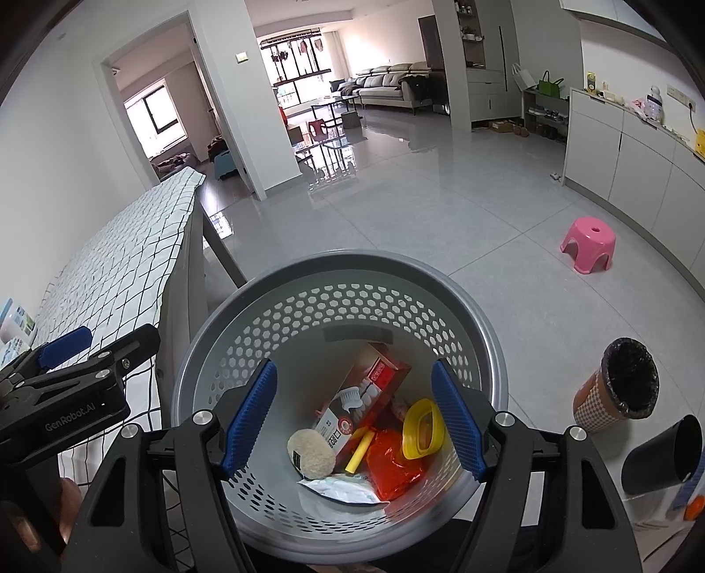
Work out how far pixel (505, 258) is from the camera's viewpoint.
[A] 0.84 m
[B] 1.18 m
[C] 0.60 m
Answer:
B
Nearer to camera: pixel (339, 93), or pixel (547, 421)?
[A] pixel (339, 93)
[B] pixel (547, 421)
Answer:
B
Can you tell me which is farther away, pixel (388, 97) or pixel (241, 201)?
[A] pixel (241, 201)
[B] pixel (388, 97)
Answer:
B
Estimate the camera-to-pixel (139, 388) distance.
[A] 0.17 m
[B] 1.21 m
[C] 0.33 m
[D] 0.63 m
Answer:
A
